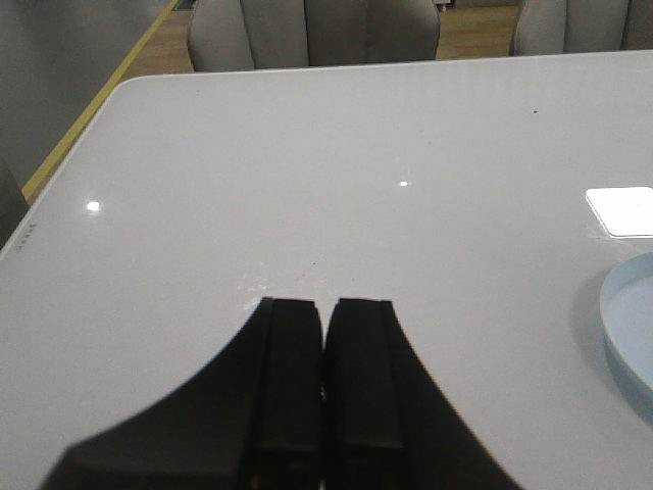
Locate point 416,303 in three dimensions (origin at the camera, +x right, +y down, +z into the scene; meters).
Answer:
(0.079, 0.072, 0.441)

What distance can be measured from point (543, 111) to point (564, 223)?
9.05 inches

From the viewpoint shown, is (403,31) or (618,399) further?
(403,31)

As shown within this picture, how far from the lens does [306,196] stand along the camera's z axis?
570mm

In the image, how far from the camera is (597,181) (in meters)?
0.556

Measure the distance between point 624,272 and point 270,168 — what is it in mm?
389

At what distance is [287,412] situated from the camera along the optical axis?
2.99 inches

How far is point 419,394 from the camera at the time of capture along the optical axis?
81 mm

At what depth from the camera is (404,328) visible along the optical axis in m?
0.422

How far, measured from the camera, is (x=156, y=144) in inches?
26.60

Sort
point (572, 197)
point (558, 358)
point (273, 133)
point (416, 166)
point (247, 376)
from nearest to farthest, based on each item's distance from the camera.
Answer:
point (247, 376) < point (558, 358) < point (572, 197) < point (416, 166) < point (273, 133)

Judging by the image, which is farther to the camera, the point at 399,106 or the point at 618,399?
the point at 399,106

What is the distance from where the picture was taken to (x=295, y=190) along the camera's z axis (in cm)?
57.9

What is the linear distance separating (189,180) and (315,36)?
1.939 feet

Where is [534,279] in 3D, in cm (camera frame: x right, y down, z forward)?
(18.7, 5.1, 45.5)

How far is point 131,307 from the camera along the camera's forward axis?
459 millimetres

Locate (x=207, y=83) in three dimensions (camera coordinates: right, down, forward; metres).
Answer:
(-0.193, -0.224, 0.808)

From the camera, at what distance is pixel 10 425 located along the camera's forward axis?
14.85 inches

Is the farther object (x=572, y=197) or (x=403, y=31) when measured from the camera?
(x=403, y=31)

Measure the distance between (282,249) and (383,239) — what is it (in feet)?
0.338

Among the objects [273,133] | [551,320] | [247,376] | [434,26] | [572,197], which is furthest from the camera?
[434,26]

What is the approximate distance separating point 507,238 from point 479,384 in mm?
171

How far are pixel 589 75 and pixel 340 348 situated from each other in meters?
0.799
